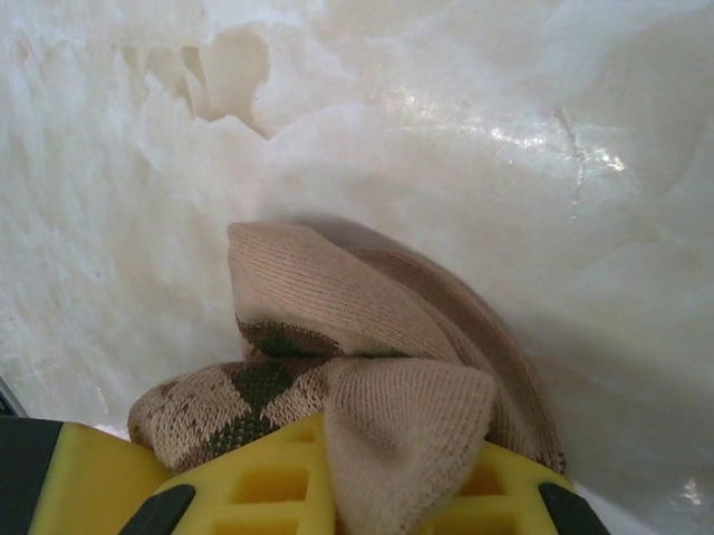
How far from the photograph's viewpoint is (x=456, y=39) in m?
0.086

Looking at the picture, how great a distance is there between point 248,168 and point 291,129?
0.021m

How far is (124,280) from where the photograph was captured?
191mm

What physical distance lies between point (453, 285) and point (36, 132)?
0.744ft

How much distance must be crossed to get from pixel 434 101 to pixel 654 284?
2.12 inches

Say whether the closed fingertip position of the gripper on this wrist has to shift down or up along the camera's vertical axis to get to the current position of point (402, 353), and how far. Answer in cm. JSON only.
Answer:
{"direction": "up", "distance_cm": 1.9}

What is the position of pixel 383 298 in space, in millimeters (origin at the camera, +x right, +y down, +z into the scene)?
(5, 5, 92)

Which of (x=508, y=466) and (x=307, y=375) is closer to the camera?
(x=508, y=466)

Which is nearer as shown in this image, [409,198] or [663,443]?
[663,443]

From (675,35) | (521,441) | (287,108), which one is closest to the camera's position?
(675,35)

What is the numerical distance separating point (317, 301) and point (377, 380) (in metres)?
0.023

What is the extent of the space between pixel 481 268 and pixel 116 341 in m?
0.187

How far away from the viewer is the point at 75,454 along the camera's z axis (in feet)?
0.304

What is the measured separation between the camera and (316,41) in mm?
105

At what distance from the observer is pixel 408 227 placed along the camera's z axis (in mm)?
101

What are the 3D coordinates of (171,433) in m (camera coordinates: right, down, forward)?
(-0.043, 0.037, 0.100)

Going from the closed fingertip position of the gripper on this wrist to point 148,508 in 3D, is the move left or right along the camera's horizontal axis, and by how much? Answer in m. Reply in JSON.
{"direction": "left", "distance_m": 0.028}

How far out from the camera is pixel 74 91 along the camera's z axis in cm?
18.3

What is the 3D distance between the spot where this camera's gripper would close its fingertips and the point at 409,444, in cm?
2.9

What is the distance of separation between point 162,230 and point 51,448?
89 mm

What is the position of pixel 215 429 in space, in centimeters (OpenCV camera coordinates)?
(-3.2, 3.6, 9.9)

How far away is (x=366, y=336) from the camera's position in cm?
9.0

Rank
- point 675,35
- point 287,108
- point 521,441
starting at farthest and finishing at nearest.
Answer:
point 287,108 → point 521,441 → point 675,35

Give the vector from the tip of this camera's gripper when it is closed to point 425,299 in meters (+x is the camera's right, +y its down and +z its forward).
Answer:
(0.014, -0.029, 0.004)

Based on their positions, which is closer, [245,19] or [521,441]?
[521,441]

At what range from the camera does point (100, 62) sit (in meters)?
0.165

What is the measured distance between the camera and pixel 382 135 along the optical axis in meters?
0.100
